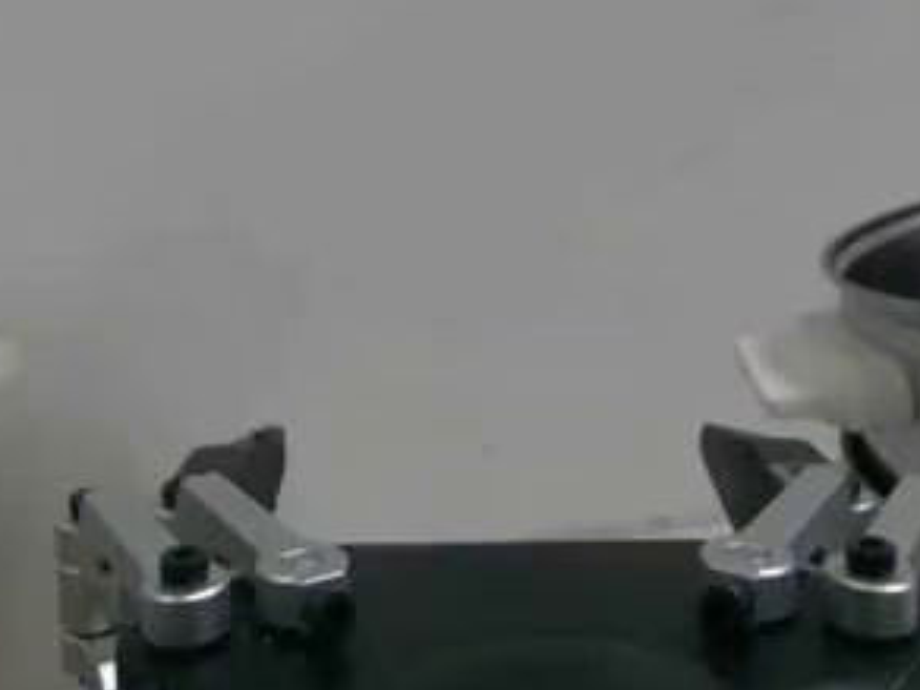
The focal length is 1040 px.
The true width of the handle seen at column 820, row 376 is 0.055 metres.
